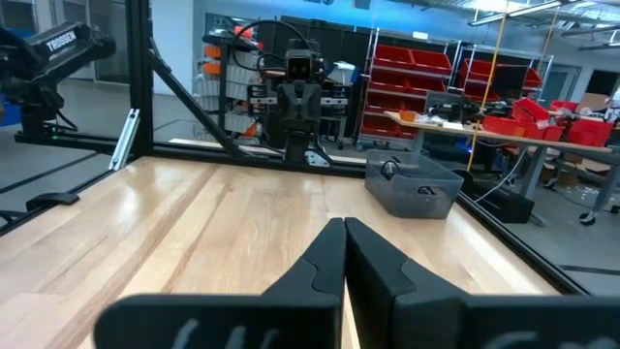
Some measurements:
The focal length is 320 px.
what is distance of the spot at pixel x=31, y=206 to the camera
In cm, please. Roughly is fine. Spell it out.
forty-five centimetres
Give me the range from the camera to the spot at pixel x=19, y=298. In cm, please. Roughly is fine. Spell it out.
twenty-nine centimetres
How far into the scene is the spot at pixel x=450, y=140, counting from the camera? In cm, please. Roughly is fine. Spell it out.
three hundred twenty centimetres
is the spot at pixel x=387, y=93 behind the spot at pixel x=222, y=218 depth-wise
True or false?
true
